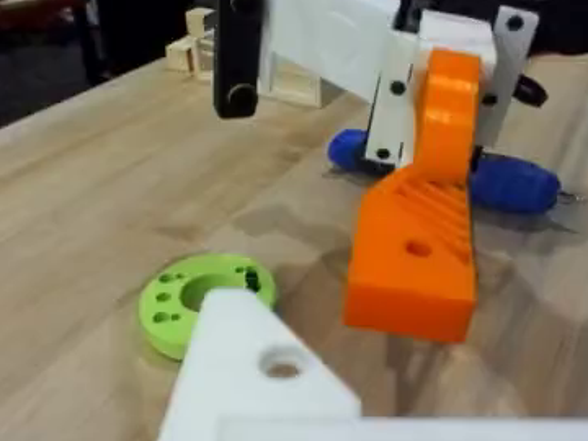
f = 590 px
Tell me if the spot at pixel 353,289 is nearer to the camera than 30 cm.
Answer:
Yes.
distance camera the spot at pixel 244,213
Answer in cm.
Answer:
51.0 cm.
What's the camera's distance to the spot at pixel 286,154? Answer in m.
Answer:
0.594 m.
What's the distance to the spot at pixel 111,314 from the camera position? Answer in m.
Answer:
0.419 m.
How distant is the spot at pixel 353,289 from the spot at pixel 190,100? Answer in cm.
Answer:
57.8 cm.
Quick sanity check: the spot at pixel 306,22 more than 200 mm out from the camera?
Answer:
Yes.
